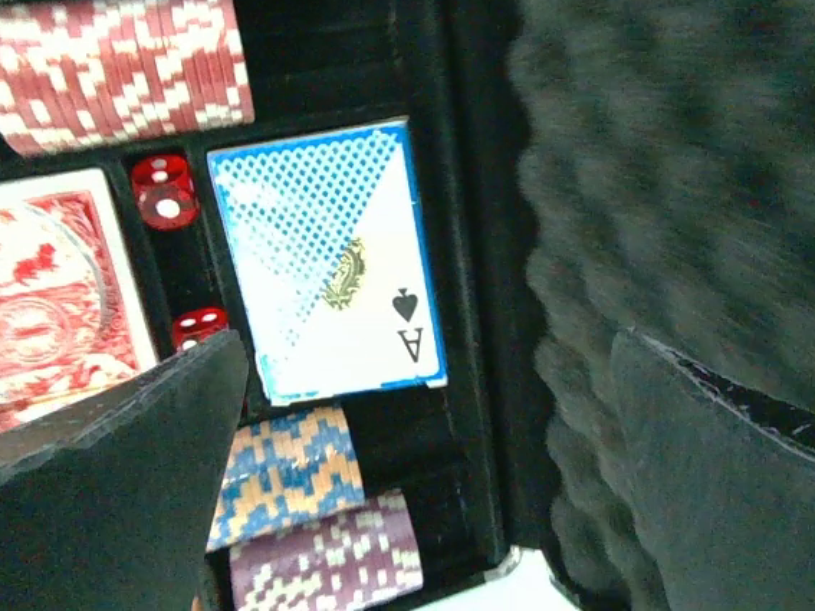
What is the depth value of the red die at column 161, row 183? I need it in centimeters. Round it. 19
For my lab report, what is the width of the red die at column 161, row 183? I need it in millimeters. 17
